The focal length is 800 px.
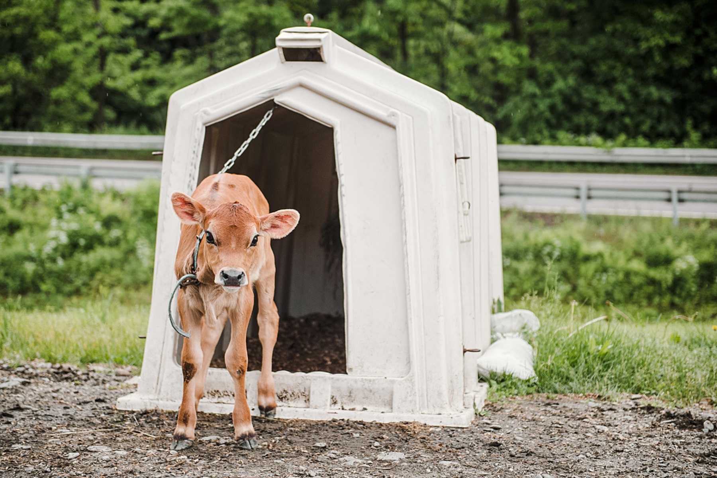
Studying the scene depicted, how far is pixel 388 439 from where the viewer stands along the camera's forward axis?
4457mm

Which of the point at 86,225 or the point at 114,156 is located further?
the point at 114,156

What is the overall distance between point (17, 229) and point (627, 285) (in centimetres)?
894

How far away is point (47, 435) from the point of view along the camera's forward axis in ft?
14.8

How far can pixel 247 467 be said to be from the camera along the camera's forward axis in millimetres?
3980

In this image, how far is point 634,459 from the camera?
13.9ft

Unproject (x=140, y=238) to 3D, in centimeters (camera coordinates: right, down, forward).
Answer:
(-322, -1, 1184)

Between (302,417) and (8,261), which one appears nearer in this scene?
(302,417)

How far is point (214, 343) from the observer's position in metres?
4.67

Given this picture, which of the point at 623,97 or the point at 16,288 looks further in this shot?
the point at 623,97

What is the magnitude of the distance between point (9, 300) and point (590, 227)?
7765 mm

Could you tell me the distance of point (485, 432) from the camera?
465 cm

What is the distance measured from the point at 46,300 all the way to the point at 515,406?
8.23 m

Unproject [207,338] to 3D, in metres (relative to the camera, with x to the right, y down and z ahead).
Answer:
(-0.87, 0.57, 4.61)

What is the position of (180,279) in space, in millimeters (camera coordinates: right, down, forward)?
(-940, 213, 4234)

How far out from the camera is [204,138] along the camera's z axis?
537cm

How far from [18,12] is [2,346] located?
15.4 meters

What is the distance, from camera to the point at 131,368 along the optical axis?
6.56m

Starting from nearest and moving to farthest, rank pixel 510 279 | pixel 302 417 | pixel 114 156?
pixel 302 417
pixel 510 279
pixel 114 156

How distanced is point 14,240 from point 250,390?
819cm

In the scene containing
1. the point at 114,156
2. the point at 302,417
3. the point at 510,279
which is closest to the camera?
the point at 302,417

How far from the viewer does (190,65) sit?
21.0m

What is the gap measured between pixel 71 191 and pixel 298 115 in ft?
22.9
